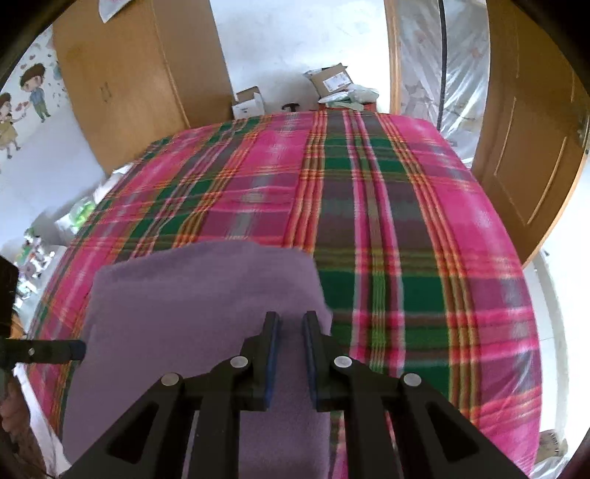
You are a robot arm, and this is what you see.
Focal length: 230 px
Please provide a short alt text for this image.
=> A black gripper reaches towards a purple cloth on a plaid-covered surface in a room.
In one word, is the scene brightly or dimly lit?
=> Brightly
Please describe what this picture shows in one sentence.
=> A black two-fingered gripper is positioned over a folded purple cloth lying on a brightly coloured plaid cover, with a brown door, a wooden cabinet and cardboard boxes in the background.
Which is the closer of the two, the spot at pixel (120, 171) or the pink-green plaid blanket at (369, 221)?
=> The pink-green plaid blanket at (369, 221).
